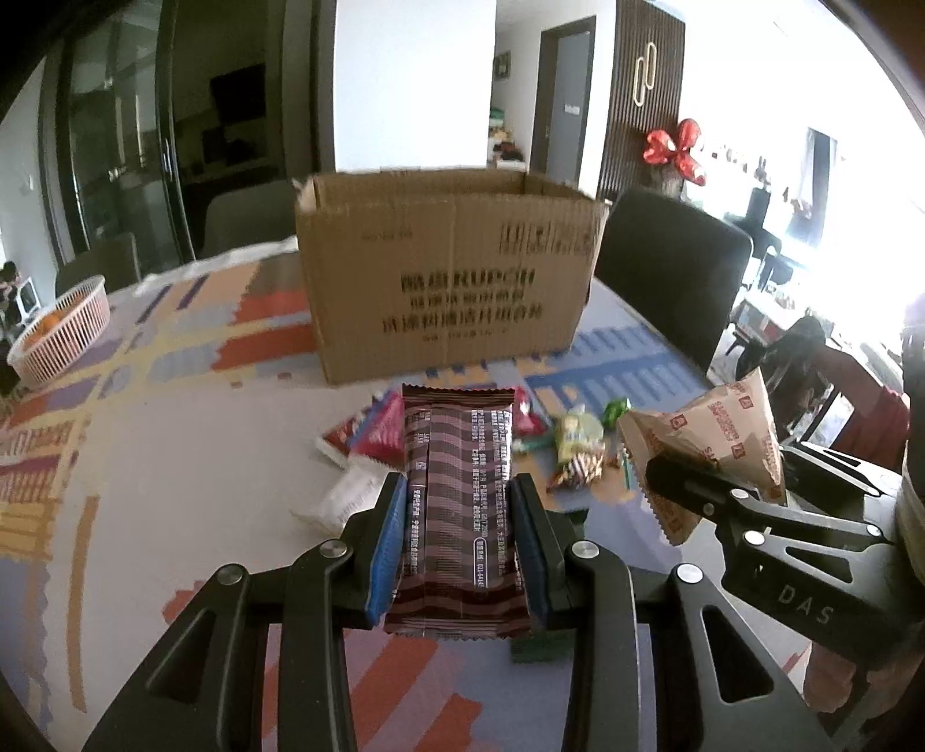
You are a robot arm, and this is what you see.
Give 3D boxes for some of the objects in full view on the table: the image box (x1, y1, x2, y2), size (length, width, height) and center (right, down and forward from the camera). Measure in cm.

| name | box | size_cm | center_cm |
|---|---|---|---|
| green wrapped candy | [556, 404, 605, 465] | [4.8, 4.4, 1.9] | [8.1, 3.9, 24.9] |

